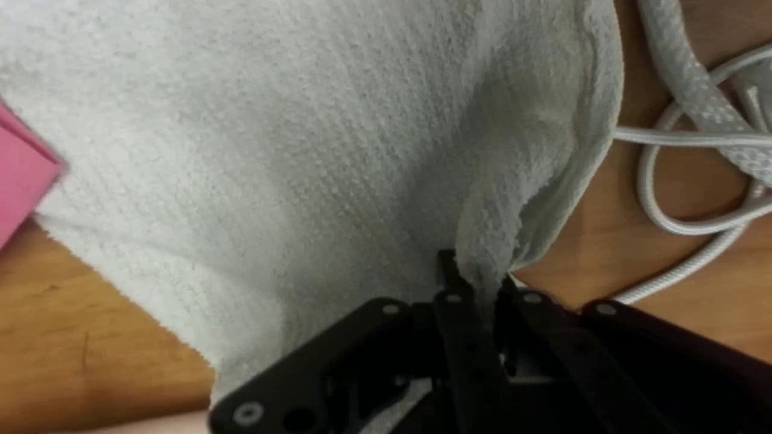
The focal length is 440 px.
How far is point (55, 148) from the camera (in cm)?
16.5
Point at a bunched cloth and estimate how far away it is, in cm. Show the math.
Location: (271, 150)
Edges: (42, 201), (578, 201)
Apparent size = 578 − 42 = 536 px
Actual size ≈ 20.7 cm
Distance = focal length × actual size ÷ apparent size = 440 × 20.7 ÷ 536 = 17.0 cm
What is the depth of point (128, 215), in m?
0.173
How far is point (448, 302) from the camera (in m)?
0.125
